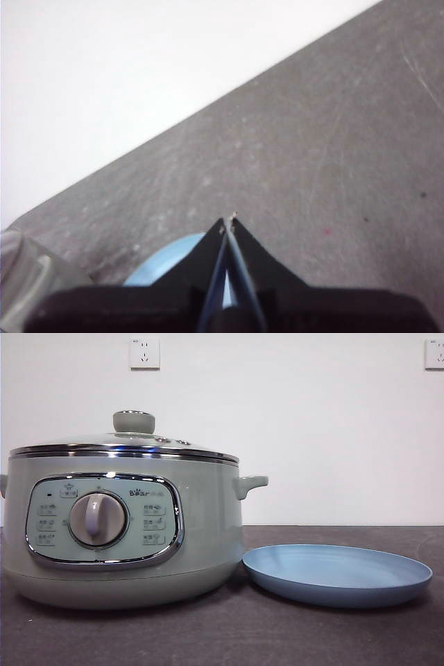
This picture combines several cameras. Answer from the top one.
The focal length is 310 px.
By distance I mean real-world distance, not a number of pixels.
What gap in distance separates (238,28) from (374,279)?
608 millimetres

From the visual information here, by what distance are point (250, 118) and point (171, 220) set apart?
0.798ft

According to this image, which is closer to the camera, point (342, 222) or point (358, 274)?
point (358, 274)

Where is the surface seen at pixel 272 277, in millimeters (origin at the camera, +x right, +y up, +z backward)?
(12, -30, -83)

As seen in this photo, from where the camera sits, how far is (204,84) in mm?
773

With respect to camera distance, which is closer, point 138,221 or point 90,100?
point 138,221

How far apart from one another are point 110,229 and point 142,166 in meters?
0.20

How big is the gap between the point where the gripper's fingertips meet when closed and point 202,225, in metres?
0.30

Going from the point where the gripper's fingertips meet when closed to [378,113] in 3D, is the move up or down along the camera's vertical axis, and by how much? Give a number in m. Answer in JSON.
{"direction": "up", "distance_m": 0.092}

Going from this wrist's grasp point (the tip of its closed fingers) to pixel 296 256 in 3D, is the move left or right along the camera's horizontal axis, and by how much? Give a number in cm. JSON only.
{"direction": "right", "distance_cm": 6.7}

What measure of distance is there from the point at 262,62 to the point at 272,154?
1.199ft

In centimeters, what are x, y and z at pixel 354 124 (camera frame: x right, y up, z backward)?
(16.3, 5.2, -40.4)

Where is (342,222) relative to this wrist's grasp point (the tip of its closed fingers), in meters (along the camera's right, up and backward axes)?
(0.111, -0.029, -0.171)

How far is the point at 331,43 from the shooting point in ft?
2.12

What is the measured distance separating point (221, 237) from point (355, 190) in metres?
0.26

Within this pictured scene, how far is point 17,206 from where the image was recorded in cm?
98.0

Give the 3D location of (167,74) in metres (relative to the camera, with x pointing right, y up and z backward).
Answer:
(-0.145, 0.219, -0.759)

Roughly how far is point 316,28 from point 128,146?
1.851ft

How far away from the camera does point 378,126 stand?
37.6 centimetres

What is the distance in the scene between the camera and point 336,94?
484mm

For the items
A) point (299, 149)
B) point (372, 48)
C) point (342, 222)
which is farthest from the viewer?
point (372, 48)

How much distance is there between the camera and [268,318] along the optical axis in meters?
0.07

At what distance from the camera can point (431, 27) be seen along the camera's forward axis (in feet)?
1.57

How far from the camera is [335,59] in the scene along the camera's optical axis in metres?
0.58

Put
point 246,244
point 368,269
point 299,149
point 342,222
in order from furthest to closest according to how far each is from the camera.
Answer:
1. point 299,149
2. point 342,222
3. point 368,269
4. point 246,244

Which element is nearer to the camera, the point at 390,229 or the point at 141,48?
the point at 390,229

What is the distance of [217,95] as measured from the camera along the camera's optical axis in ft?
2.59
